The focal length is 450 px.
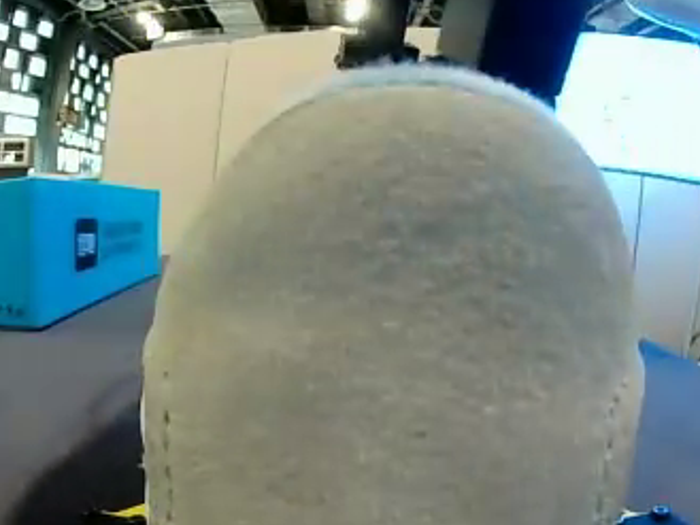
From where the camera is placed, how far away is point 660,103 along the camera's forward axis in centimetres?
149.1

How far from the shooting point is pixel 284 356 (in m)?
0.042

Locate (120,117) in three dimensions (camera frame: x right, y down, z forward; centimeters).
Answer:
(-139.5, -91.3, 239.3)

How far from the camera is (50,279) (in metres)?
0.362

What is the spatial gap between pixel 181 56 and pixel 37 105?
4247mm

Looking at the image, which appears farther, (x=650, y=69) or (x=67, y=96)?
(x=67, y=96)

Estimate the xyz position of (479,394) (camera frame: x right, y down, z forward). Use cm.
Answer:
(1.2, 1.2, 4.0)

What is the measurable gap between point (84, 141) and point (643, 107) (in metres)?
6.578

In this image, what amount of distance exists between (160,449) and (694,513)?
210 mm

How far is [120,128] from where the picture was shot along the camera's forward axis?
94.58 inches

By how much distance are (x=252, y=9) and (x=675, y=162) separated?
5118mm

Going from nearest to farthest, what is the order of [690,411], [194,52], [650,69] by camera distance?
[690,411] < [650,69] < [194,52]

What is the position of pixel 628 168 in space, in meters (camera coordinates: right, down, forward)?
(1.145, -0.426, 1.593)

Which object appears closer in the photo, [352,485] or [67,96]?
[352,485]

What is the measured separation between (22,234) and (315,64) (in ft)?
7.266

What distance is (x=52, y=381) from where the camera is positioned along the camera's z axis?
24.1cm

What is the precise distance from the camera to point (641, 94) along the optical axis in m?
1.535

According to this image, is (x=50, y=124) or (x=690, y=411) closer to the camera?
(x=690, y=411)

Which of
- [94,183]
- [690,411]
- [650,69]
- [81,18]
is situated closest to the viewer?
[690,411]

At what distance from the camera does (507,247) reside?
41mm

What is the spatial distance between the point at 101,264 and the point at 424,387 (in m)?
0.533

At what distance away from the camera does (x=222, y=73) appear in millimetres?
2352

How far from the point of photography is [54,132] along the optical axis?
5130 millimetres
